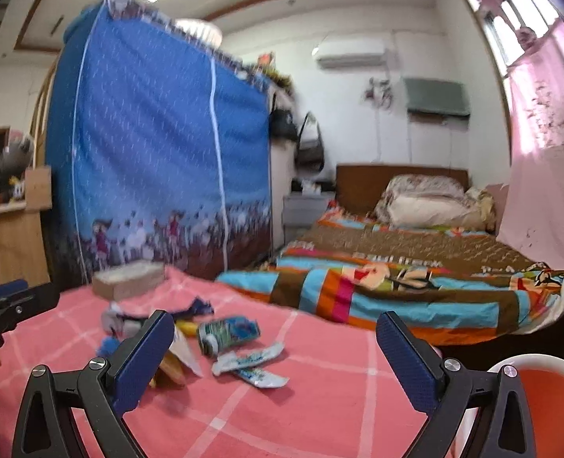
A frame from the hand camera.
the pink checked bedspread at [274, 424] depth (from camera) (metres): 0.14
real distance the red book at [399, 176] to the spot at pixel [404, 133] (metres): Not visible.
extra camera distance the spot at pixel [297, 220] compared to the crushed can at [229, 333] (metres): 2.01
